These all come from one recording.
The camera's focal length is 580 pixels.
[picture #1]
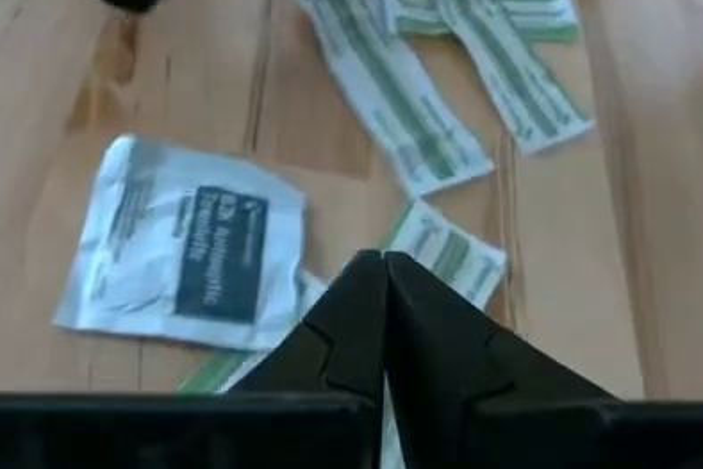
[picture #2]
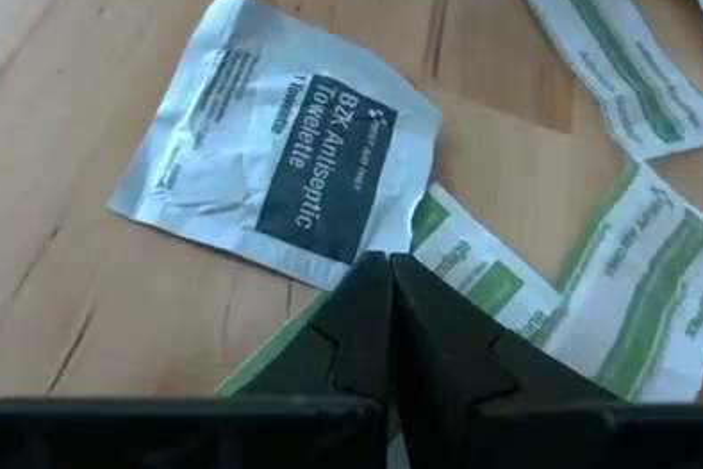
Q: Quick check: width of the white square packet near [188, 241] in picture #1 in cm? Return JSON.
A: {"answer_cm": 5.6}
